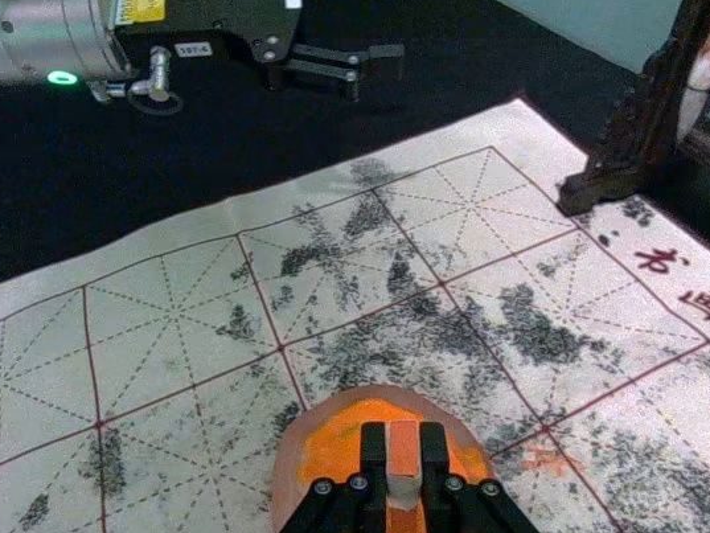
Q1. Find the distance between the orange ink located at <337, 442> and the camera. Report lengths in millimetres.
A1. 229 mm

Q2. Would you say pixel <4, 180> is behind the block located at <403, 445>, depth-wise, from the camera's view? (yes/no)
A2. yes

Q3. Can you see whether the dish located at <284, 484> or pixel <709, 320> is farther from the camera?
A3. pixel <709, 320>

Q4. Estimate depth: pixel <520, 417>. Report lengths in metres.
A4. 0.242 m

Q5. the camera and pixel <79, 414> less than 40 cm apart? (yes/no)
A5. yes

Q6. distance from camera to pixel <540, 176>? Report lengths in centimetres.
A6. 35.4 cm

